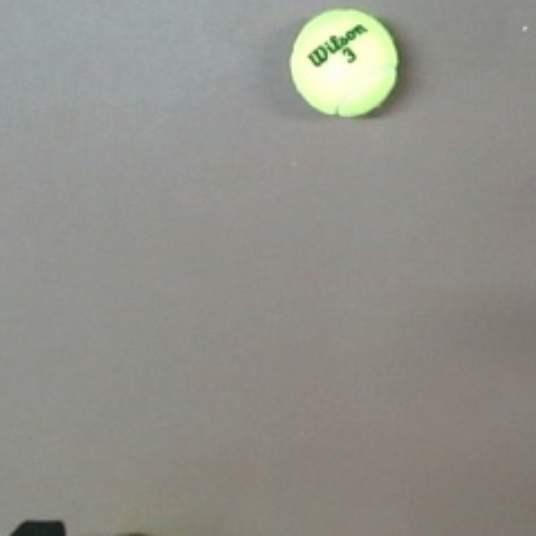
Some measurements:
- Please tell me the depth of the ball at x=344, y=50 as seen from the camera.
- roughly 0.54 m
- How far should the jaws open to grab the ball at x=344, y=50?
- roughly 0.07 m
